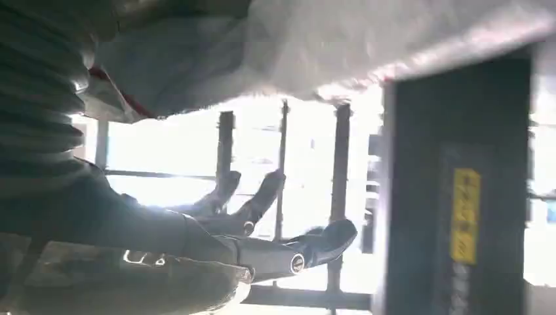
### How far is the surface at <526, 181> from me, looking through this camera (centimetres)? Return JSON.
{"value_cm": 31.8}

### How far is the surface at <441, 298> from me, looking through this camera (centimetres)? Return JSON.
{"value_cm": 30.9}

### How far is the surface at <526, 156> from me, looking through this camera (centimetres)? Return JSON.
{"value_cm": 32.1}

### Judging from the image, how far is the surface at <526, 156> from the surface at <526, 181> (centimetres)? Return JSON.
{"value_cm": 2.9}

